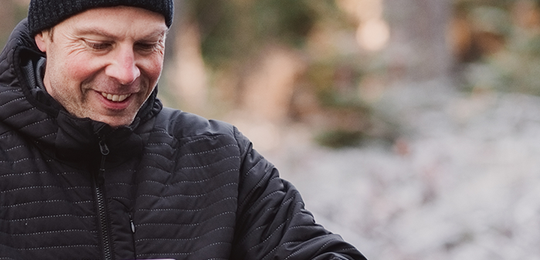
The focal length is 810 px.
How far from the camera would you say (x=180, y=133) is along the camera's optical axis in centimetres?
240

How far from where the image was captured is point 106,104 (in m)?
2.13

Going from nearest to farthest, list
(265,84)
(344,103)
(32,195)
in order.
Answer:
1. (32,195)
2. (344,103)
3. (265,84)

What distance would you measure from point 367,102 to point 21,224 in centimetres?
823

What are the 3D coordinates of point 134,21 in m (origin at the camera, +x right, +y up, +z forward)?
(-0.35, 0.28, 2.11)

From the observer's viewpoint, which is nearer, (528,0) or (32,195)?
(32,195)

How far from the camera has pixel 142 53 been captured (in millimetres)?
2143

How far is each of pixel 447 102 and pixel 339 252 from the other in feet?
32.0

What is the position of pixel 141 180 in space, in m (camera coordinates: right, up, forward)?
(-0.35, -0.14, 2.21)

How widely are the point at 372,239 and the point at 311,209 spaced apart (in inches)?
37.0

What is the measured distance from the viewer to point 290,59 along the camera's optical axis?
1287 centimetres

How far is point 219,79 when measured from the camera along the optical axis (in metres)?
13.5

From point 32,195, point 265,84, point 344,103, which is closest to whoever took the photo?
point 32,195

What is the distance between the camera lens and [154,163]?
227 centimetres

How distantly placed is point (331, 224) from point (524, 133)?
3.65 metres

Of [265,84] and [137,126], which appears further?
[265,84]

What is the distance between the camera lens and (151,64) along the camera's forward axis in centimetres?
215

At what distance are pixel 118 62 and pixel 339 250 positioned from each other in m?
0.78

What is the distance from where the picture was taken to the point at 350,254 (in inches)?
87.8

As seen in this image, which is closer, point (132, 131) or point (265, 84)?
point (132, 131)

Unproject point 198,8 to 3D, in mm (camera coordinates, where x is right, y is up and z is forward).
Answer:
(-1949, 3315, 22236)

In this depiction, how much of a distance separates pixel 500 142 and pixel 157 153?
23.3 ft

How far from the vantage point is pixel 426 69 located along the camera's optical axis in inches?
546
